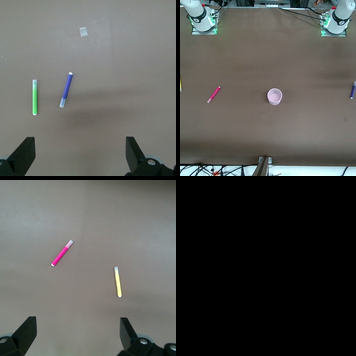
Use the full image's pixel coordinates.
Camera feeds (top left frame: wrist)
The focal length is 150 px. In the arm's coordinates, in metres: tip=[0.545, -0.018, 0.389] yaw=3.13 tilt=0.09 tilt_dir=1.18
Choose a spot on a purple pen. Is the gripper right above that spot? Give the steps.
Purple pen: pixel (66, 90)
Spot straight below the gripper: (91, 80)
Offset right in the picture ≈ -0.089 m
Offset up in the picture ≈ -0.032 m
Picture right, in the arm's axes = (cos(yaw), sin(yaw)) = (cos(3.13), sin(3.13)) = (-1.000, 0.012)
Picture up, in the arm's axes = (-sin(yaw), cos(yaw)) = (-0.012, -1.000)
Move = offset right × picture right + offset up × picture up = -0.089 × (-1.000, 0.012) + (-0.032) × (-0.012, -1.000) = (0.089, 0.031) m
Target = tip + move = (0.545, -0.018) + (0.089, 0.031) = (0.634, 0.013) m
Distance to move = √(0.089² + 0.031²) = 0.094 m
Lined up (within 0.02 m)? 0.094 ≥ 0.02, so no
